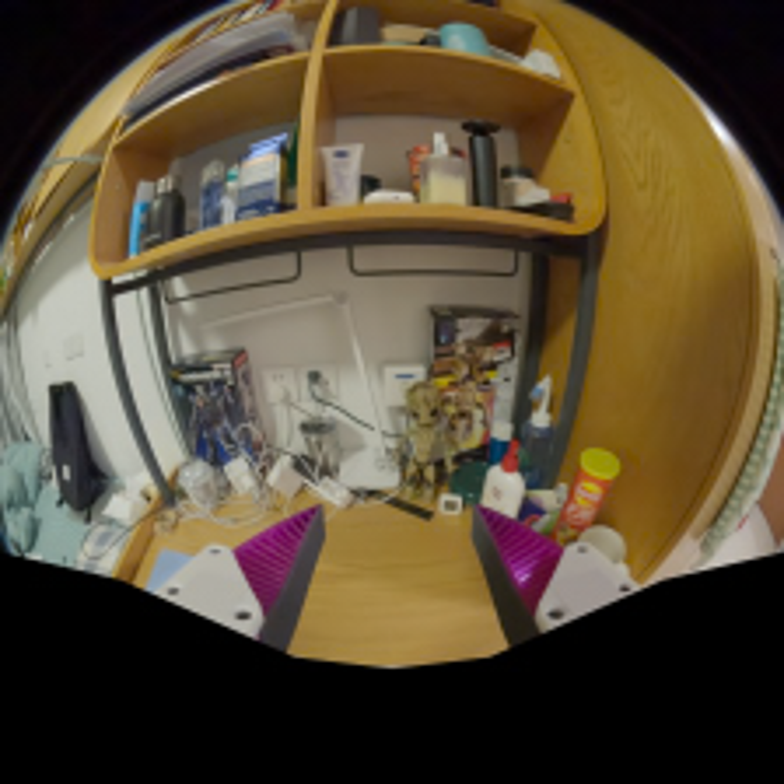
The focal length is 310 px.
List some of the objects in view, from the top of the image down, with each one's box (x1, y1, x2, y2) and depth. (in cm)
black cylindrical bottle: [462, 119, 500, 206], 30.6 cm
clear pump bottle: [420, 133, 469, 206], 30.5 cm
white tube: [322, 144, 364, 206], 33.2 cm
white desk lamp: [203, 294, 399, 490], 70.3 cm
clear pump bottle: [522, 374, 553, 490], 55.9 cm
brown figurine: [402, 382, 455, 500], 62.7 cm
white bottle with red cap: [480, 441, 525, 518], 47.1 cm
red chip canister: [553, 448, 620, 546], 36.6 cm
white cable: [178, 500, 270, 528], 56.1 cm

